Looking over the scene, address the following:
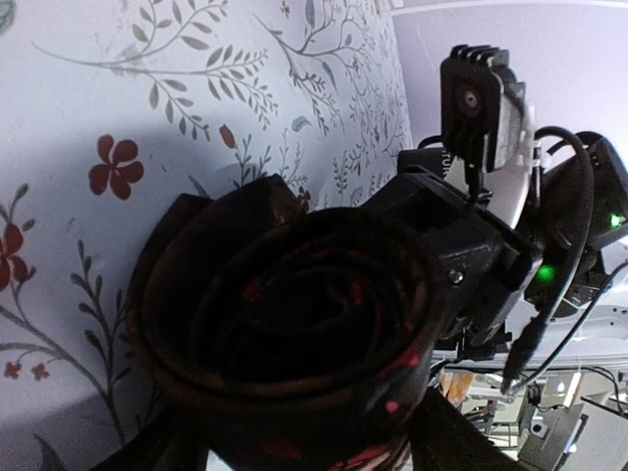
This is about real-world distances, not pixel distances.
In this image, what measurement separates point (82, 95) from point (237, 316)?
0.226ft

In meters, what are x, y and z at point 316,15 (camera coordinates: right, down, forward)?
(0.002, -0.141, 0.190)

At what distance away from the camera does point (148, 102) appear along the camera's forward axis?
0.268 ft

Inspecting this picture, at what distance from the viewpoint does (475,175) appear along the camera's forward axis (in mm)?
156

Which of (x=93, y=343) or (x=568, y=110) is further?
(x=568, y=110)

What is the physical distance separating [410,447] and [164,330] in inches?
3.19

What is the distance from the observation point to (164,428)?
0.07 metres

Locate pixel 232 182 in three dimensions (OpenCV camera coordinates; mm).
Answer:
(-29, -19, 118)

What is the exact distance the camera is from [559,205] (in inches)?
6.93

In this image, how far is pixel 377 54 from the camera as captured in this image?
351mm

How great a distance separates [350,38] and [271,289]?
0.805ft

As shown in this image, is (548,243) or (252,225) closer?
(252,225)

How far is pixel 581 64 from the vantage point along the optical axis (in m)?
0.42

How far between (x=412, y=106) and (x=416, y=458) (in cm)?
59.3

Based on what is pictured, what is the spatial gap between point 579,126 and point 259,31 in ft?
1.99

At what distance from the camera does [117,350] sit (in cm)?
7.2

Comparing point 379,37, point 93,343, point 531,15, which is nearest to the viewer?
point 93,343

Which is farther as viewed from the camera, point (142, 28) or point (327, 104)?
point (327, 104)

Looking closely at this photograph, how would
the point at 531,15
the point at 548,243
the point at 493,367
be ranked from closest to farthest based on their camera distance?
the point at 548,243
the point at 531,15
the point at 493,367

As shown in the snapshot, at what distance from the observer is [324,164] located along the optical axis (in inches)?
7.69

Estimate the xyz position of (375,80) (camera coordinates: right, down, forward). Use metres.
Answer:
(0.065, -0.162, 0.330)

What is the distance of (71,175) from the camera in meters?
0.06

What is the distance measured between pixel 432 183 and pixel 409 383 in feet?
0.45
